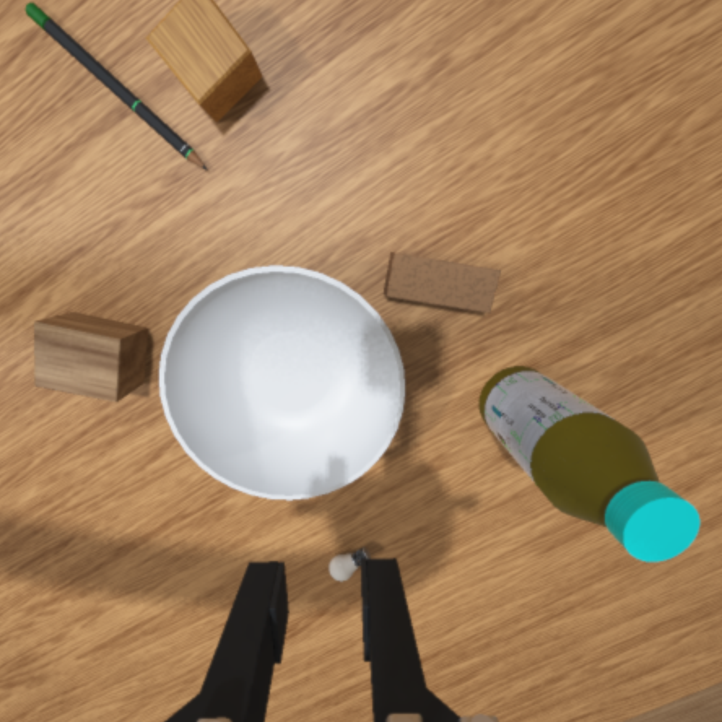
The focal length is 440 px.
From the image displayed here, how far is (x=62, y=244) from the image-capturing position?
28.7cm

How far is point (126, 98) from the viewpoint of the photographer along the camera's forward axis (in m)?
0.264

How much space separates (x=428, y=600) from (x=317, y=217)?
319 millimetres

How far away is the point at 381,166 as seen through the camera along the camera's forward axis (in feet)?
0.936

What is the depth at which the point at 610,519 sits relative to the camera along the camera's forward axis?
183 mm

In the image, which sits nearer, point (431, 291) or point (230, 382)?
point (431, 291)

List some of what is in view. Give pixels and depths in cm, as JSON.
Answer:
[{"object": "bulb", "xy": [347, 563], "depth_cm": 33.7}, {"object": "bottle", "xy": [587, 462], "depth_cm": 20.2}, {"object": "pencil", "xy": [111, 83], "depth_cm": 26.2}, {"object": "box", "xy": [441, 282], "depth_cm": 28.1}, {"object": "block", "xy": [90, 355], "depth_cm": 26.4}, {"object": "bowl", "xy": [282, 382], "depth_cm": 31.1}]

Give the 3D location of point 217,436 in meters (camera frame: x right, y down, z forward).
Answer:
(-0.098, 0.052, 0.295)

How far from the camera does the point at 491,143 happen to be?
0.285 meters

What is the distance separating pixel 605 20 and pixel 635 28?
0.059 ft

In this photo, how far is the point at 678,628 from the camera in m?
0.387

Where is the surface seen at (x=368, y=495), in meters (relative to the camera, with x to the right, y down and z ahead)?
(0.006, 0.106, 0.341)

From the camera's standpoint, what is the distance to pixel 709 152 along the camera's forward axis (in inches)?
11.51

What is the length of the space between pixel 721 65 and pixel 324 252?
0.255 m

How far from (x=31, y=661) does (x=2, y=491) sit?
0.173 m

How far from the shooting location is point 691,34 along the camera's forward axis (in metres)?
0.277
